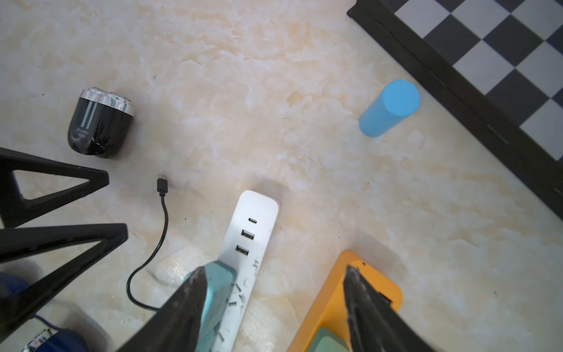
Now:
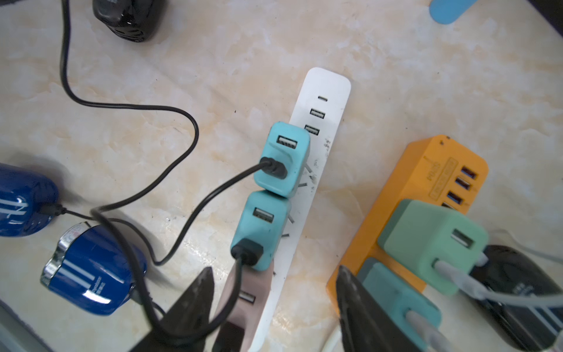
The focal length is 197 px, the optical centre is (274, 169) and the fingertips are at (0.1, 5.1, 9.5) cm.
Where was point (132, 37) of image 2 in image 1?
[100, 156]
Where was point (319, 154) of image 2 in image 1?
[247, 274]
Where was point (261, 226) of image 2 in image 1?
out of view
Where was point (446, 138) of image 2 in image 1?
[362, 263]
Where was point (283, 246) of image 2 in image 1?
out of view
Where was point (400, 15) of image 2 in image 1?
[333, 129]
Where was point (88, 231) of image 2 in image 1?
[50, 339]
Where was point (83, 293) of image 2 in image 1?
out of view
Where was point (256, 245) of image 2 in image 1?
out of view
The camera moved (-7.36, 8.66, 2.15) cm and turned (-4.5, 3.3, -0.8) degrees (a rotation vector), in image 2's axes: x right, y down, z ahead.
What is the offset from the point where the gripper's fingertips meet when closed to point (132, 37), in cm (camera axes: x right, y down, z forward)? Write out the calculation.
In image 1: (100, 156)
Lens distortion: small
With the camera's turn undone = (100, 156) rotated by (4.5, -3.3, 0.8) degrees = (77, 136)
Parallax in y = 136 - 37 = 99 px
Pixels from centre = 136 - 169 = -33 px
Depth = (focal length · move down - pixels from centre · move ahead) / parallax = (197 · 8.66 - (-33) · 2.15) / 99 = (1706.02 - (-70.95)) / 99 = 1776.97 / 99 = 17.9 cm
Right of the camera ≈ -13.0 cm
Down from the camera ≈ -11.2 cm
From the fingertips = (right, down, depth) - fingertips = (-13.0, -11.2, 17.9) - (0.1, 5.1, 9.5) = (-13.1, -16.3, 8.4) cm
Between the fingers? no
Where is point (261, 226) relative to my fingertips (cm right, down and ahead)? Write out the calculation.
In image 1: out of view, so can't triangulate
Depth ≈ 11.5 cm
Right of the camera ≈ -0.8 cm
Down from the camera ≈ 3.1 cm
From the fingertips = (right, down, depth) - fingertips = (-0.8, 3.1, 11.5) - (0.1, 5.1, 9.5) = (-0.9, -2.0, 2.0) cm
Between the fingers? no
